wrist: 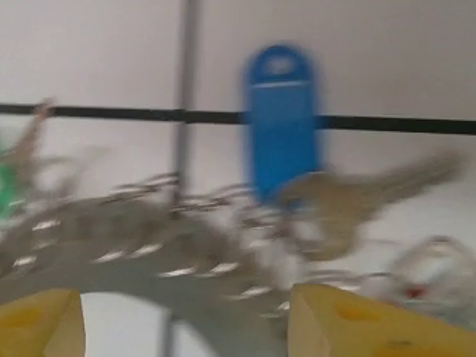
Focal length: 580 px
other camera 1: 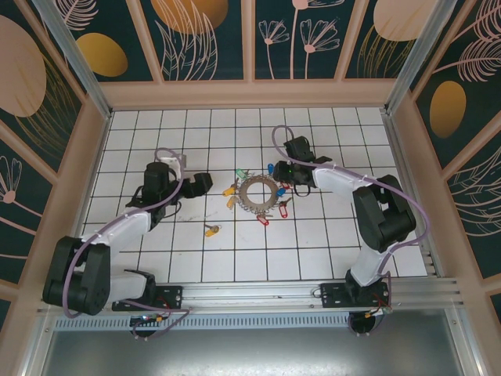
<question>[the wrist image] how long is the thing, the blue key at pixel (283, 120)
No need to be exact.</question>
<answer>Tip to tip, the blue key at pixel (283, 120) measures about 41 millimetres.</answer>
